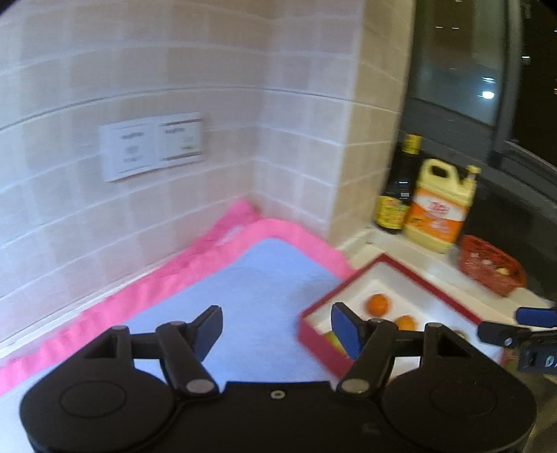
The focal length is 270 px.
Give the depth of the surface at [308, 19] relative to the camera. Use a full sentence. Seen from the camera, the surface at [308, 19] lies at a depth of 14.2 in.
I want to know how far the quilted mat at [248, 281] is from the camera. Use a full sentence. The quilted mat at [248, 281] has a depth from the camera of 18.8 in.
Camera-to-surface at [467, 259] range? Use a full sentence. The depth at the surface at [467, 259] is 20.4 in.
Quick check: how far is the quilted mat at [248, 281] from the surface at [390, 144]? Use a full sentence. The 3D distance between the quilted mat at [248, 281] and the surface at [390, 144] comes to 18.1 in.
